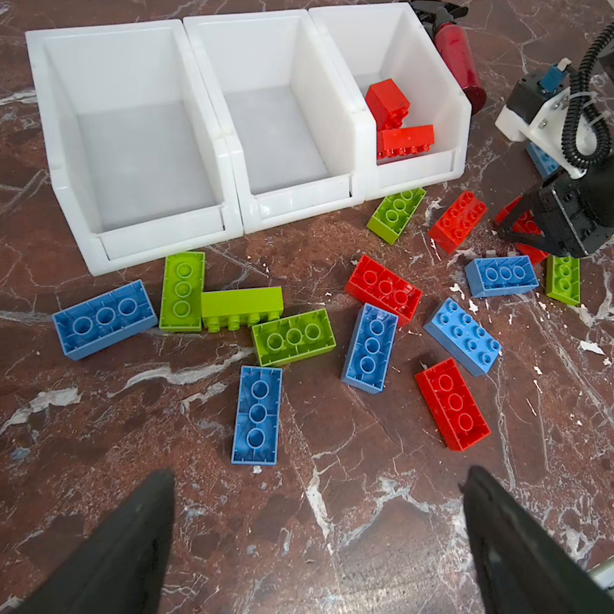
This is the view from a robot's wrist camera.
### Is the gripper going to be short of the blue lego at (259, 381) even after moving 400 mm in the direction it points? Reply YES or NO.
NO.

### Which direction and how far sideways to align the fingertips with the blue brick at (116, 315)?
154 mm left.

### What is the remaining forward travel for the fingers to reach the red lego at (461, 423)?
170 mm.

### find the forward offset of the blue brick at (116, 315) from the fingertips along the gripper's pointing direction
190 mm.

